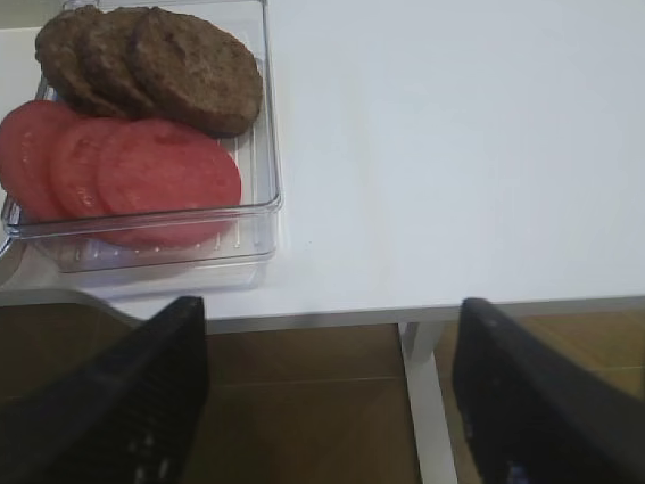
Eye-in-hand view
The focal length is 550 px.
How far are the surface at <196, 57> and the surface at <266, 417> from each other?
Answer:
Around 85.4 centimetres.
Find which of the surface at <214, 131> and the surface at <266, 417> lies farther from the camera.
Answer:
The surface at <266, 417>.
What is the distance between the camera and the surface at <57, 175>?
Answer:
Around 28.3 centimetres.
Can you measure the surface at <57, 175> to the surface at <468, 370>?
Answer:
Around 24.3 centimetres.
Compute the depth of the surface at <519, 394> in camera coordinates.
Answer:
Around 8.7 centimetres.
